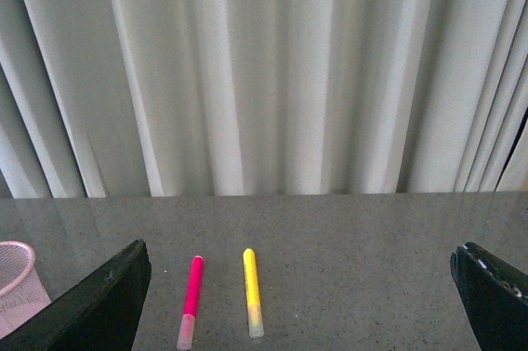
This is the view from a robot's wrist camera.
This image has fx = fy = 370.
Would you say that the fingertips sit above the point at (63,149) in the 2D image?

No.

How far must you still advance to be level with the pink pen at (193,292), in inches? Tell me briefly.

Looks like 9.5 inches.

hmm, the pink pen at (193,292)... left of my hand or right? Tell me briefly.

Left.

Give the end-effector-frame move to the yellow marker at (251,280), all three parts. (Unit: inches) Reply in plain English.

1.1 inches left, 11.4 inches down and 10.3 inches forward in the hand's frame.

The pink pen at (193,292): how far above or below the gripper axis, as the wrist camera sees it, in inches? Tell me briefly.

11.4 inches down in the wrist view.

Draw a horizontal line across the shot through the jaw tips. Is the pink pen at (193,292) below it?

Yes.

